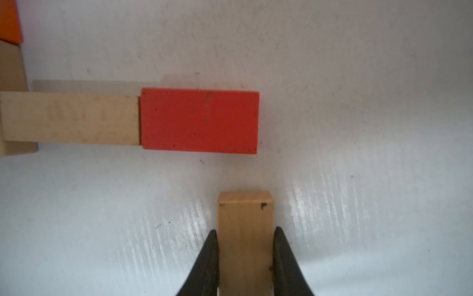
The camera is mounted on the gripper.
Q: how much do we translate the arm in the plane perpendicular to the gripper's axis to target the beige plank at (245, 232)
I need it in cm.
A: 0.3 to the right, 1.1 up
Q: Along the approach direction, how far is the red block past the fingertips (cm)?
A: 2.2
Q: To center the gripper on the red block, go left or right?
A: left
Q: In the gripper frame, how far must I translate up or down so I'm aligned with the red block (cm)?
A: 6.0 up
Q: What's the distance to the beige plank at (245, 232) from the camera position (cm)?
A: 8.7
